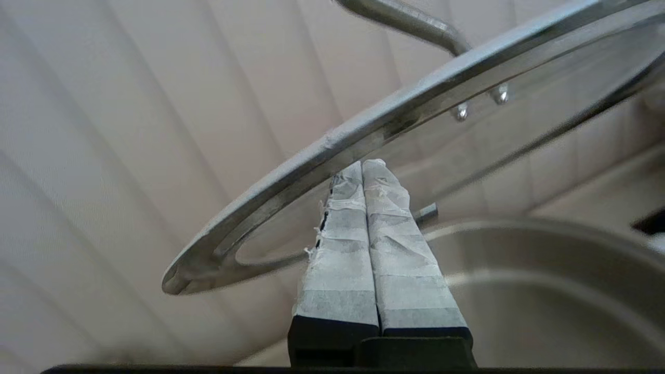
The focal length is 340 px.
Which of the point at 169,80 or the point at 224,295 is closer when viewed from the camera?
the point at 169,80

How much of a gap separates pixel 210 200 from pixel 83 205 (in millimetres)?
117

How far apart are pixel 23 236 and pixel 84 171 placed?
90mm

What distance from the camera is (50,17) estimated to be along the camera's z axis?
262mm

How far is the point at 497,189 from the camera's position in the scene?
459 millimetres

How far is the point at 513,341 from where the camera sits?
342mm

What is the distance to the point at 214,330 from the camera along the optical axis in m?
0.432

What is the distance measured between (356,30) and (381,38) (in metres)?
0.027

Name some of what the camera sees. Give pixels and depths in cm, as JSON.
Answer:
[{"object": "pot", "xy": [546, 270], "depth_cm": 35.5}]

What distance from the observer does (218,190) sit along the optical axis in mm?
358

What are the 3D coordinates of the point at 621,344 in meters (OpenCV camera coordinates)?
(0.260, 0.138, 0.302)

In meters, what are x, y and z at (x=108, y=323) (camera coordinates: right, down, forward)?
(-0.260, 0.153, 0.388)

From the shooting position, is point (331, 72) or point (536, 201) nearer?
point (331, 72)

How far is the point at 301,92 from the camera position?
336 mm

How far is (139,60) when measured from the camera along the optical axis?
288 mm

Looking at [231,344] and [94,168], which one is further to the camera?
[231,344]

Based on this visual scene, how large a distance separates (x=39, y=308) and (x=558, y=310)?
545 mm

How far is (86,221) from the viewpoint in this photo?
0.333 metres
